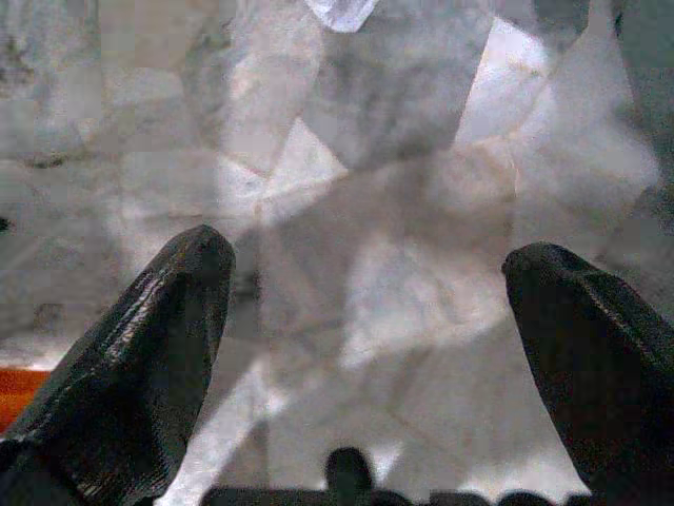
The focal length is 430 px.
Measured from the camera, the spot at (74, 125) is 0.897 m away.
The estimated depth of the spot at (56, 20) from the camera is 1.000 m.
The spot at (341, 163) lies at roughly 0.792 m from the camera.
In this image, the depth of the spot at (171, 102) is roughly 0.889 m.
